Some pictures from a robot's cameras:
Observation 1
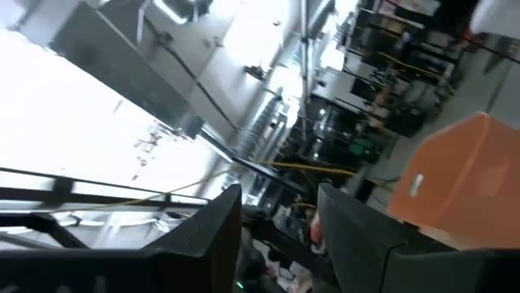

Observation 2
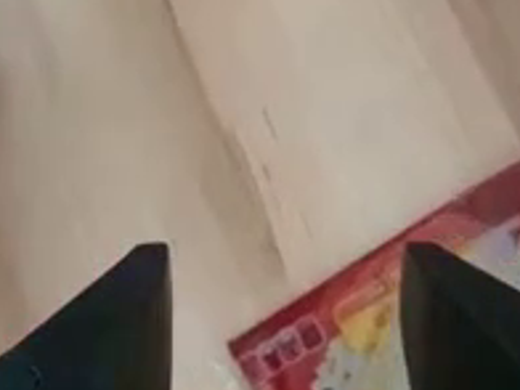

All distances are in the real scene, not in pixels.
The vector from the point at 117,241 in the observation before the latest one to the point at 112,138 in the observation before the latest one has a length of 132 cm.
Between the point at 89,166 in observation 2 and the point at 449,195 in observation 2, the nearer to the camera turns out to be the point at 449,195 in observation 2.
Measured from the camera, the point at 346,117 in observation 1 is 486 cm away.
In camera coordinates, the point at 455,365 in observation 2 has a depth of 9 cm.
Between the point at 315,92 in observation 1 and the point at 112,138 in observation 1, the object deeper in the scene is the point at 315,92 in observation 1.
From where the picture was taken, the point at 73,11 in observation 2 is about 43 cm away.
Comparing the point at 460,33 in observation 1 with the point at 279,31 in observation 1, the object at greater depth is the point at 279,31 in observation 1.
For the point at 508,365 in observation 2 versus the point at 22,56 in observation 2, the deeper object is the point at 22,56 in observation 2.
